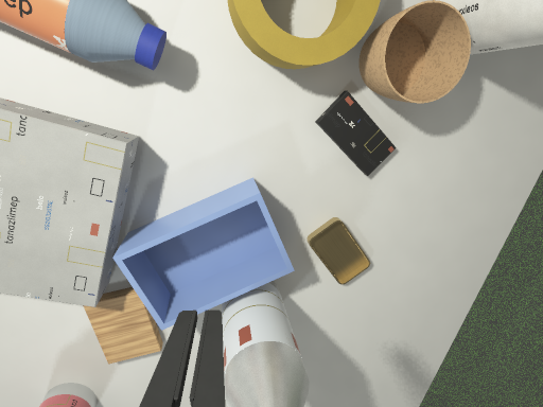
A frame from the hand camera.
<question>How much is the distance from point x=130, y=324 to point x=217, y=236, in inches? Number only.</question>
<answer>5.0</answer>
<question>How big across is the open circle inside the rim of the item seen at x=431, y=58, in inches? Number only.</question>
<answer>2.8</answer>
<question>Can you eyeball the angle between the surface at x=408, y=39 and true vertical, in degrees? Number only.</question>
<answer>90</answer>
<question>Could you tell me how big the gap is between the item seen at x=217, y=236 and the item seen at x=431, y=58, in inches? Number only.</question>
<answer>5.2</answer>
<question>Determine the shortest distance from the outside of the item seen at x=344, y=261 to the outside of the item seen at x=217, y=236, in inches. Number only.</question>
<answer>1.0</answer>
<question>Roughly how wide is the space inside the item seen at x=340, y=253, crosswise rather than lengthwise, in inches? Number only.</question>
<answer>1.6</answer>
